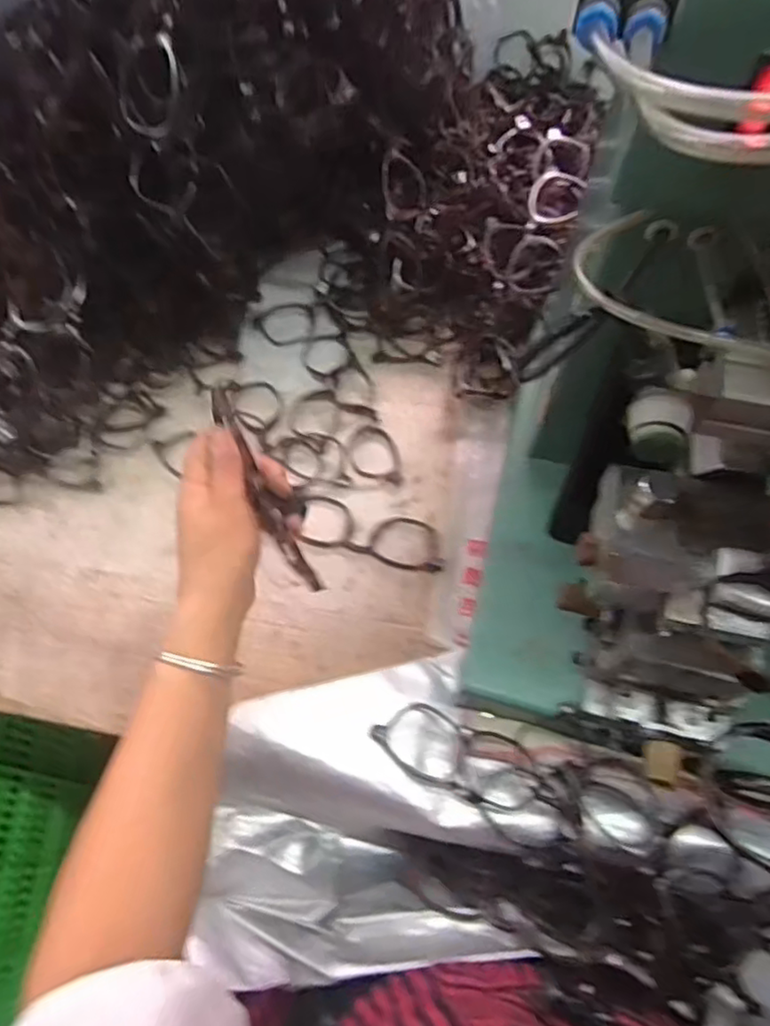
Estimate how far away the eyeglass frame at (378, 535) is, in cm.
59.7
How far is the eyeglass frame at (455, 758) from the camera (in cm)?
46.5
